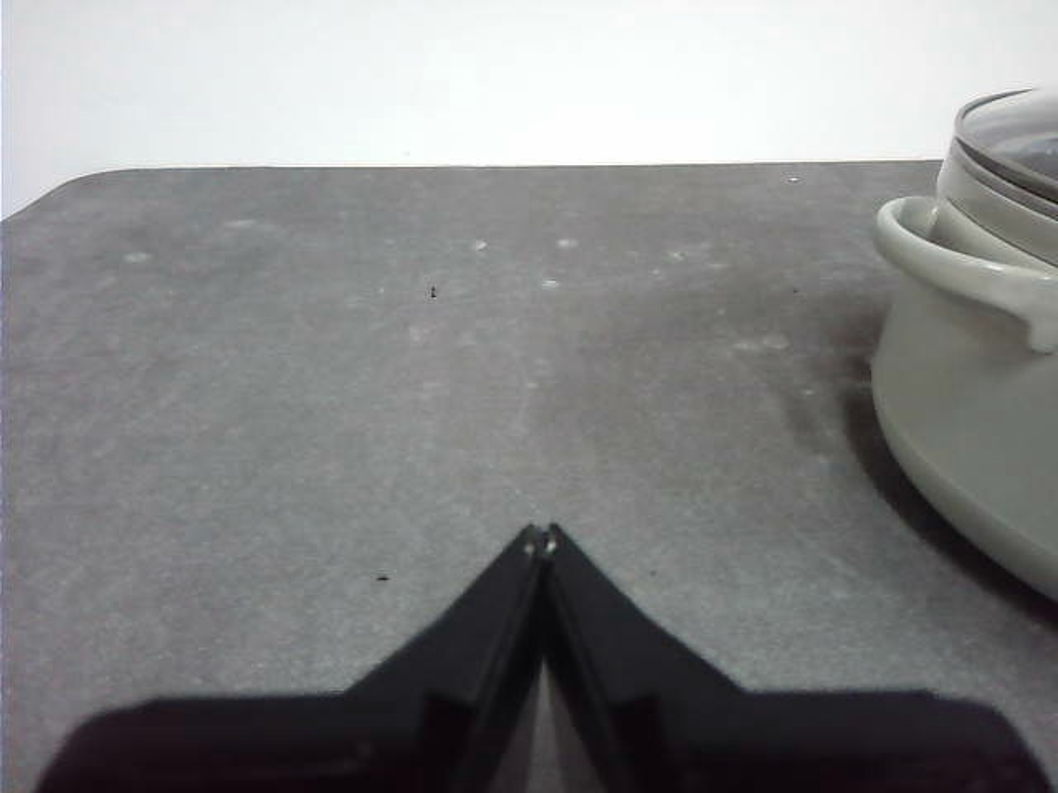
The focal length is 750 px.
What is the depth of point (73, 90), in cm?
68.1
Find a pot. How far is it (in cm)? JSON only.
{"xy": [964, 367], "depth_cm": 25.9}
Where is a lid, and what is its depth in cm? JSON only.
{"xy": [1015, 119], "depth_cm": 31.8}
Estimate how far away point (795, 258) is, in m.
0.538
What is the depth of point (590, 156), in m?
0.732
